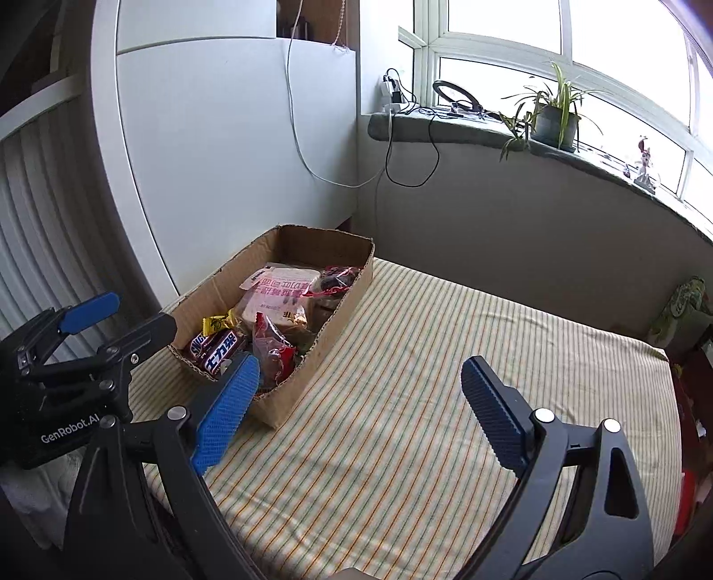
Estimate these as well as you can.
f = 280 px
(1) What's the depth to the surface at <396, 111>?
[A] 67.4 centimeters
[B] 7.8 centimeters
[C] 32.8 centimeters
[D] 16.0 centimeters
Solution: [A]
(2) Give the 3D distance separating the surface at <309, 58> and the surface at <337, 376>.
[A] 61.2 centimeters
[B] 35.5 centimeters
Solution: [A]
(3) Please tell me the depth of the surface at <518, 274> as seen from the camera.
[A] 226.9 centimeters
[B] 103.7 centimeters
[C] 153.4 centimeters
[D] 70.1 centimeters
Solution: [D]
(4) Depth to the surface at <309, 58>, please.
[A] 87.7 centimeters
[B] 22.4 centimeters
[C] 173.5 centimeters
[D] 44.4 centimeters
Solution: [D]
